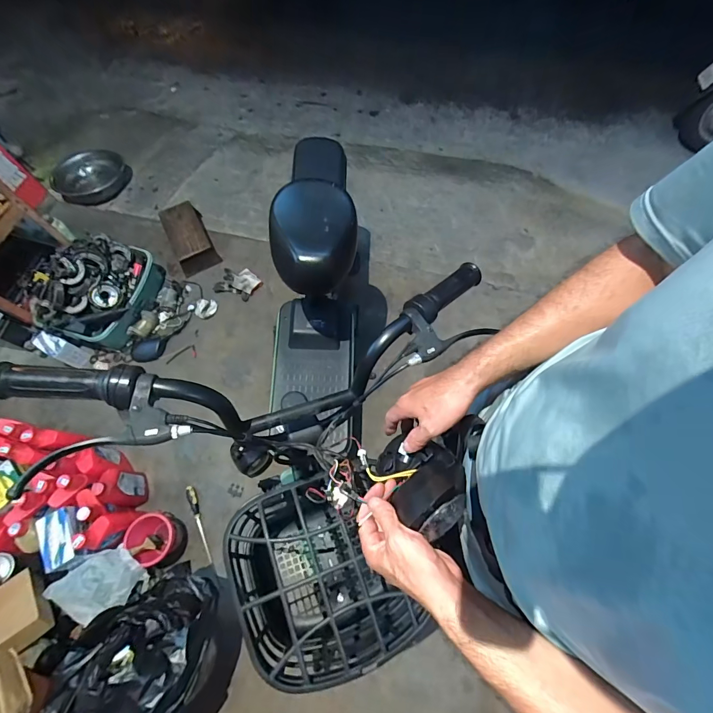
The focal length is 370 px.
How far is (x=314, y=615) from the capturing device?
0.781 meters

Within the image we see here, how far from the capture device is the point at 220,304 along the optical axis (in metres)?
1.743

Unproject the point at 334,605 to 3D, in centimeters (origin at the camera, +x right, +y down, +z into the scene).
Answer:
(-4.6, 51.8, 77.3)

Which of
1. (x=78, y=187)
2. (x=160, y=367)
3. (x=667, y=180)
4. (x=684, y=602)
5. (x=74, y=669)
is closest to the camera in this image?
(x=684, y=602)

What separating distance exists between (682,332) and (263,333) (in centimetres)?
156.8

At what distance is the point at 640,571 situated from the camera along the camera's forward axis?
193 mm

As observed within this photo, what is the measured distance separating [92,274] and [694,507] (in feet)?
6.089

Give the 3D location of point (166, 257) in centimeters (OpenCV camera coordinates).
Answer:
(-99.1, -51.6, 193.8)

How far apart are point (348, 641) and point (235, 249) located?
1.723 meters

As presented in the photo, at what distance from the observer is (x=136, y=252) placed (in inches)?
65.69

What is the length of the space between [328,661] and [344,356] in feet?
2.726

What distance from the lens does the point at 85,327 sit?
4.948 feet

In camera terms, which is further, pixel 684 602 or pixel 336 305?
pixel 336 305

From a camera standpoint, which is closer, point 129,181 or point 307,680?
point 307,680

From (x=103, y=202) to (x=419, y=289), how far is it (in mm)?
1919

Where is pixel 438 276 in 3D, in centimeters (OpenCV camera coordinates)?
(38.7, -37.6, 174.6)

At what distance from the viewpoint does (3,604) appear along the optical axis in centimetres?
108.8

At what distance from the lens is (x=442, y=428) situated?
42.6 centimetres

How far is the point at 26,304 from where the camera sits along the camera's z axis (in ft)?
5.259

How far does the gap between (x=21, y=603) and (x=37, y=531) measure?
0.193 metres

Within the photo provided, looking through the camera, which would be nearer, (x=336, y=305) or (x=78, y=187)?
(x=336, y=305)

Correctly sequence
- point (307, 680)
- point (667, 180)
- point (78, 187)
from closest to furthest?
point (667, 180)
point (307, 680)
point (78, 187)

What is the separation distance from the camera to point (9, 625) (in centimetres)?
105.2
